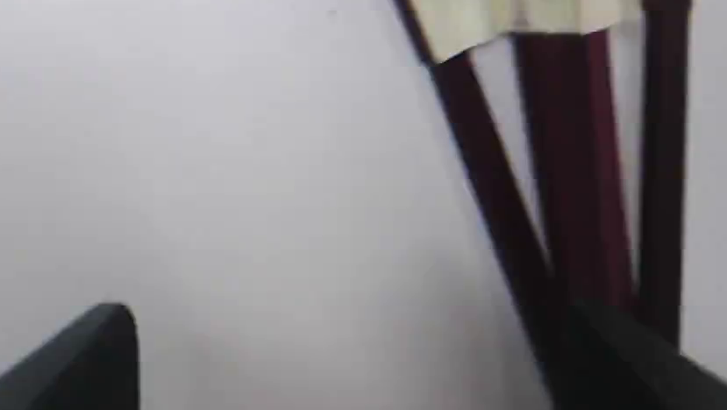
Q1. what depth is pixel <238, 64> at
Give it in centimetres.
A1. 16.1 centimetres

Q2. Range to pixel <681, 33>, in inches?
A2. 7.7 inches

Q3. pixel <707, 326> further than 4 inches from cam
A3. yes

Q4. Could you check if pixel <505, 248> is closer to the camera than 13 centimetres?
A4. no

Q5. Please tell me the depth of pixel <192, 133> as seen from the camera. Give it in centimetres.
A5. 16.2 centimetres

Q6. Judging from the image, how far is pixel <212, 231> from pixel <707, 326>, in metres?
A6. 0.142 metres

